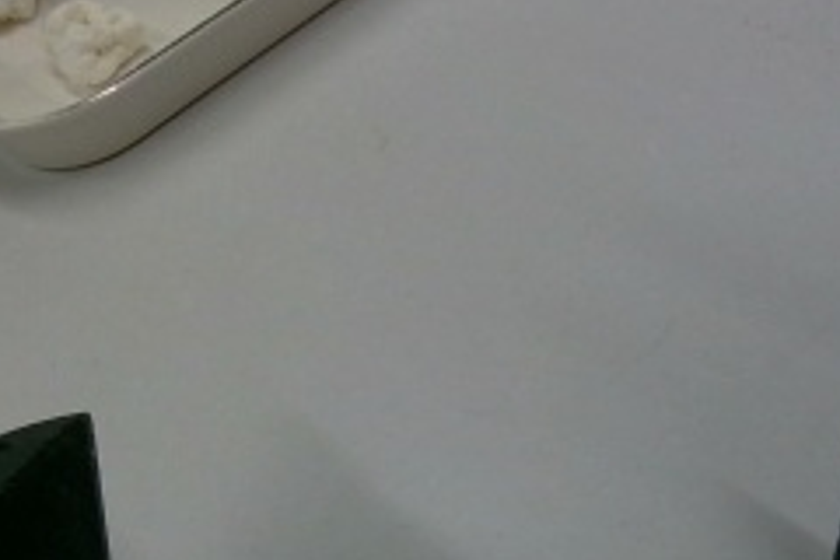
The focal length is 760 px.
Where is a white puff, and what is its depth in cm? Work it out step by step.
Location: (92, 33)
Endpoints: (58, 66), (118, 12)
Apparent size = √((118 − 58)² + (66 − 12)²) = 81 px
Actual size ≈ 2.1 cm
Distance from the camera = focal length × actual size / apparent size = 760 × 2.1 / 81 = 19.7 cm
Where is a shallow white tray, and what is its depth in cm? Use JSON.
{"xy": [253, 15], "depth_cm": 18.4}
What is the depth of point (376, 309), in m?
0.14
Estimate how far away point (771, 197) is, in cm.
14.0
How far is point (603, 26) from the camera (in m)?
0.18
